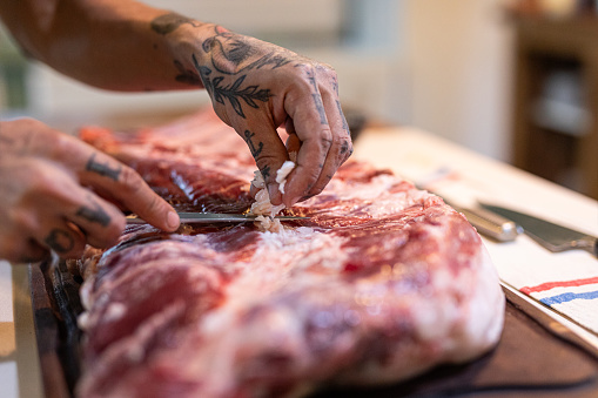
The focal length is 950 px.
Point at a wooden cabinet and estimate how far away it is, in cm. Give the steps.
Position in the image: (531, 89)
Edge pixels: (550, 19), (562, 183)
Span in pixels = √((562 − 550)² + (183 − 19)²) = 164 px
Real span ≈ 50.0 cm
Depth = focal length × real span ÷ span in pixels = 950 × 50.0 ÷ 164 = 289.6 cm
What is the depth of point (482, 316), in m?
0.91
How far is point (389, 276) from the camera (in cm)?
88.3
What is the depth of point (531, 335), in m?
0.96
